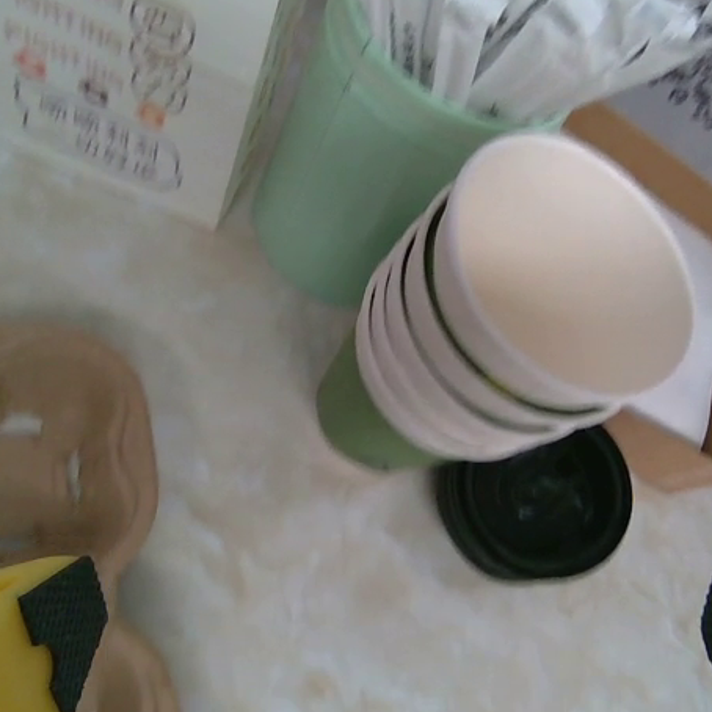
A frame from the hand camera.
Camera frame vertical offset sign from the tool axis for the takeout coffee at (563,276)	up
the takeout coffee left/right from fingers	right 5.2 centimetres
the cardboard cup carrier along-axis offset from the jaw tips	14.8 centimetres
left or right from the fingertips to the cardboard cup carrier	left
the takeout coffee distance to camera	20.2 centimetres
